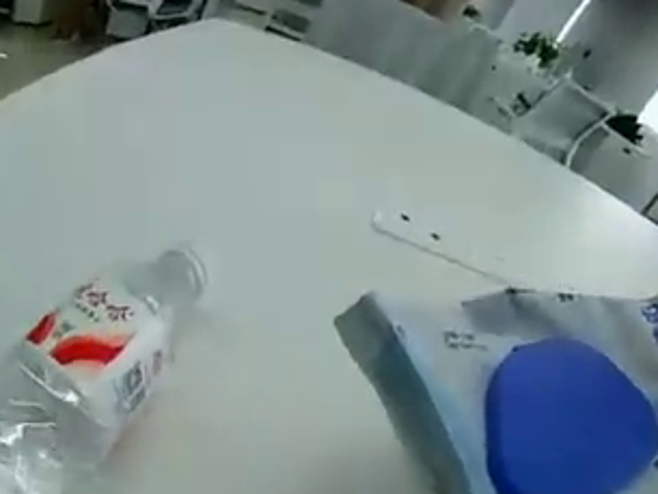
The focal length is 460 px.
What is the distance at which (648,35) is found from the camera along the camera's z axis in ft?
12.820

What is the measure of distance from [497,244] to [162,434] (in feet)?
1.267

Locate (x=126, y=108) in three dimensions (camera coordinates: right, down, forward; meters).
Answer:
(-0.227, -0.154, 0.444)

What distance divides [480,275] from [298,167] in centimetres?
20.5

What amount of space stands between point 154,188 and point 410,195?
266 mm

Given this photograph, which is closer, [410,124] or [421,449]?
[421,449]

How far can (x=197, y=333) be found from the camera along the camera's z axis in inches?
9.91

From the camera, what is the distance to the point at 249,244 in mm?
328

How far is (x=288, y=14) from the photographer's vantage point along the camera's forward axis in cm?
259.6

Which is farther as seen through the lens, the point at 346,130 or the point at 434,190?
the point at 346,130

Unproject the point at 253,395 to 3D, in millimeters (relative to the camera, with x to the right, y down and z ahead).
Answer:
(-43, 75, 229)

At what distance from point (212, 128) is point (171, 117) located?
4.9 centimetres

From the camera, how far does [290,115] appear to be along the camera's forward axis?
0.553 metres

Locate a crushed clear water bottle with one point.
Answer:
(61, 404)

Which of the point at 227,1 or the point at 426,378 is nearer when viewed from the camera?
the point at 426,378

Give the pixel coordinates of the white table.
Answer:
[266,156]

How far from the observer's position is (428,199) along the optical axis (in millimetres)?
491

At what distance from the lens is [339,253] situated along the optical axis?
35.5cm

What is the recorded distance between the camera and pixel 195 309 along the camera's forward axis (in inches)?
10.44
